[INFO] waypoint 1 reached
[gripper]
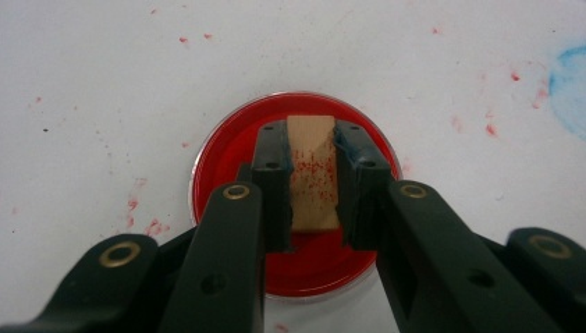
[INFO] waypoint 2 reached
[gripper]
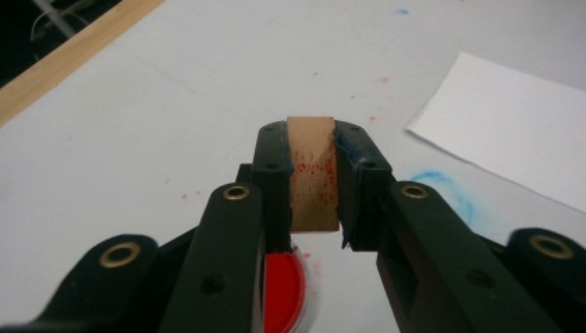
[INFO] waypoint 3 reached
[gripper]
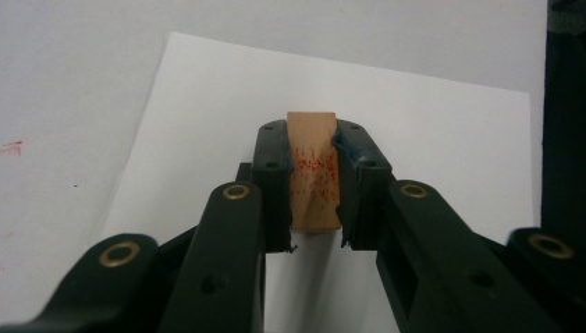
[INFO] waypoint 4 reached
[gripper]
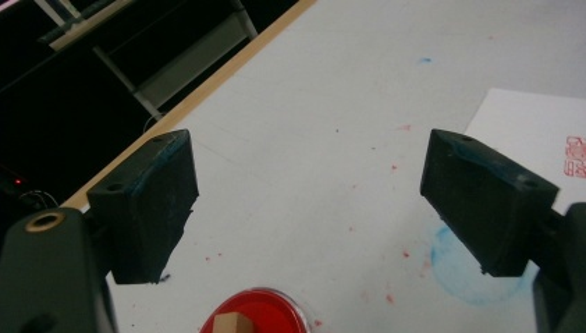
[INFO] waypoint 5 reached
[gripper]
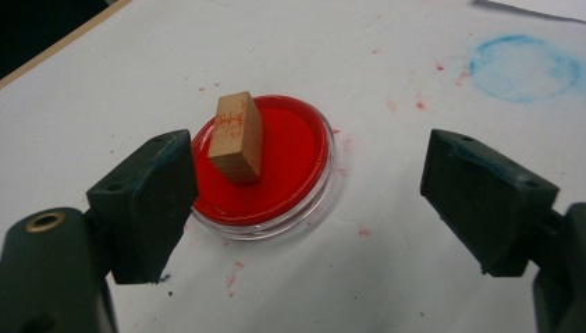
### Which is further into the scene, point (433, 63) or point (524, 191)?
Point (433, 63)

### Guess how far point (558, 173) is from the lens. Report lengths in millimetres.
119 millimeters

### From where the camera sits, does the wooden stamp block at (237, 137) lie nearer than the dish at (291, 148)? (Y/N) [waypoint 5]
Y

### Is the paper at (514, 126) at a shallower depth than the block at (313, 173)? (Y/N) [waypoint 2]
N

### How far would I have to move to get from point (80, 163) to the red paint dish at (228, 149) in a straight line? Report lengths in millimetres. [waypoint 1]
68 millimeters

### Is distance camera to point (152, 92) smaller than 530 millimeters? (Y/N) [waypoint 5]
Y

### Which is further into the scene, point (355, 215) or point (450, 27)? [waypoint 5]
Point (450, 27)

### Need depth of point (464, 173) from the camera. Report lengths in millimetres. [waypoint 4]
85 millimeters

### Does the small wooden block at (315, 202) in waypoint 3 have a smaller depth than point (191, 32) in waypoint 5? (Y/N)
Y

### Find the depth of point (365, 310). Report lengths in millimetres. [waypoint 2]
187 millimeters

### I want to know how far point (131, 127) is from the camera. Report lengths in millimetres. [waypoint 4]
1667 millimeters

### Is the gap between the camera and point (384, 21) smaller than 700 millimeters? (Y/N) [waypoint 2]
Y

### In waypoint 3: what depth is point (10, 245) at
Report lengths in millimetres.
105 millimeters

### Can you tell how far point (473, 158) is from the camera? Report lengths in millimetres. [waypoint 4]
82 millimeters

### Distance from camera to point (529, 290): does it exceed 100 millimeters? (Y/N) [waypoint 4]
Y

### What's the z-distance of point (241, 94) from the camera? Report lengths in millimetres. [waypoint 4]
414 millimeters

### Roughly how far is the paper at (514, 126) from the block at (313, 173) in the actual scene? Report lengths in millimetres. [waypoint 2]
209 millimeters

